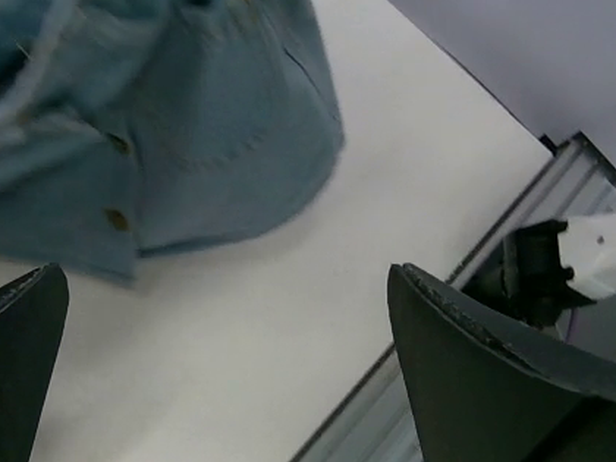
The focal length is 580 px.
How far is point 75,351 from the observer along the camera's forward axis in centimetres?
51.1

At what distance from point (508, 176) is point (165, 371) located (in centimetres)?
50.4

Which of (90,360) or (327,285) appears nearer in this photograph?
(90,360)

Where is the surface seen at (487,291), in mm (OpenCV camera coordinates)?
(187, 63, 631)

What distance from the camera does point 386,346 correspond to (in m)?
0.622

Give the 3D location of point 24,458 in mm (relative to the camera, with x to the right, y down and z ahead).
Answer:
(-60, 49, 118)

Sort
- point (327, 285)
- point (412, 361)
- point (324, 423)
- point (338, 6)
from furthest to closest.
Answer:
point (338, 6) > point (327, 285) > point (324, 423) > point (412, 361)

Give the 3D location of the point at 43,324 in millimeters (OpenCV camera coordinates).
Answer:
(-61, 22, 128)

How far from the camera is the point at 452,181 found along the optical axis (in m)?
0.742

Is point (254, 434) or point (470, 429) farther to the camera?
point (254, 434)

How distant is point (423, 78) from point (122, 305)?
0.504 metres

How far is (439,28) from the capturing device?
861mm

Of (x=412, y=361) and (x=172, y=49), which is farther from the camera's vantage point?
(x=172, y=49)

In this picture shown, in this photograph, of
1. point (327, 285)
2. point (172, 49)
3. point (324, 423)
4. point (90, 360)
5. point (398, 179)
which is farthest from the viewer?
point (398, 179)

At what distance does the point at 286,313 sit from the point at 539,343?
509mm

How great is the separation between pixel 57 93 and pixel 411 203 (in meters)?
0.521

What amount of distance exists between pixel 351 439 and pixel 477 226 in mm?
306

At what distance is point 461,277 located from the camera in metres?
0.682

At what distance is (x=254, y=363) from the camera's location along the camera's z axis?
1.856 feet

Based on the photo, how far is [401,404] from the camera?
60.3 centimetres

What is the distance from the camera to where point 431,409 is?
12.1cm

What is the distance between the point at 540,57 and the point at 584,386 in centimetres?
82.6

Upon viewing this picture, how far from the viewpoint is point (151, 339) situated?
0.539 metres
